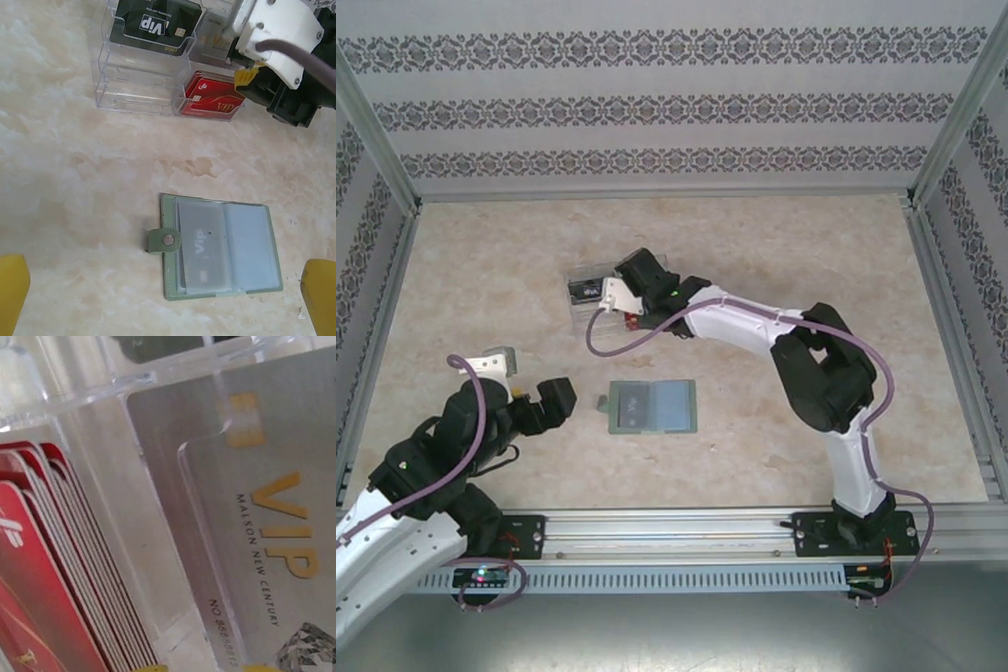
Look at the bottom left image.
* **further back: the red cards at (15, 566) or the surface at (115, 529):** The surface at (115, 529).
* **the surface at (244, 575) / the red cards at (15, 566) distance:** 54 mm.
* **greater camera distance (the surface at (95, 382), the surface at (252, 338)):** The surface at (95, 382).
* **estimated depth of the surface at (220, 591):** 115 mm.
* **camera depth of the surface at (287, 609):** 108 mm.
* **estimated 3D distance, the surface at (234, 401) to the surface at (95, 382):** 70 mm.
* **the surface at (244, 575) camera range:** 110 mm.
